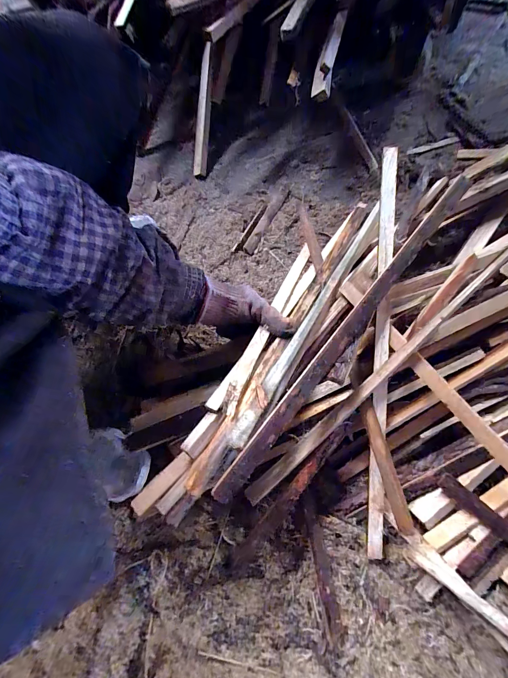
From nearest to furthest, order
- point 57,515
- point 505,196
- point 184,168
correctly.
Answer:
point 57,515
point 505,196
point 184,168

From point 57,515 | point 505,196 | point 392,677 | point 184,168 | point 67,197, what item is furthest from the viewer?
point 184,168

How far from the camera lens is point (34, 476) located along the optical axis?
6.14 inches

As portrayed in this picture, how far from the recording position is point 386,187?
1.213ft

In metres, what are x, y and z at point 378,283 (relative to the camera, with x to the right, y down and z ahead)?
(0.143, -0.064, 0.353)

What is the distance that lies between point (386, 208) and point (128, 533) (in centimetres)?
52.9

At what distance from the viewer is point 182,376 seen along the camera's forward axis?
0.444 meters

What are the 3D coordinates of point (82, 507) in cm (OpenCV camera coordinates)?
(-9.0, 8.8, 16.1)

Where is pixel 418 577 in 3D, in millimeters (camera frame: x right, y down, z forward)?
(194, 281, 363)

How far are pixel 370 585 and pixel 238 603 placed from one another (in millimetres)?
161

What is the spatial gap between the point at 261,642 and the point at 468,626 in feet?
0.774

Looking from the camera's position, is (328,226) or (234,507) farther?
(328,226)

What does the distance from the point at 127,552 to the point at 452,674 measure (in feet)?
1.287

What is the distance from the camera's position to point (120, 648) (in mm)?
354

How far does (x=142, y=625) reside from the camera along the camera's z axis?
36.3cm

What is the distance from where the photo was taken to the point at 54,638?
1.193ft

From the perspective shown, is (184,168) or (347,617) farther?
(184,168)

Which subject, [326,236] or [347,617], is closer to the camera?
[347,617]

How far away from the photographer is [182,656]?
36.2 cm

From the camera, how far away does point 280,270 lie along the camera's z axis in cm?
55.8

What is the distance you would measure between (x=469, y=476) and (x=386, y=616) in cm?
18.9

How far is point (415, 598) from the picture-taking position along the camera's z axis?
35.7 cm

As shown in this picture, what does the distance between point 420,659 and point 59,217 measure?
0.570m
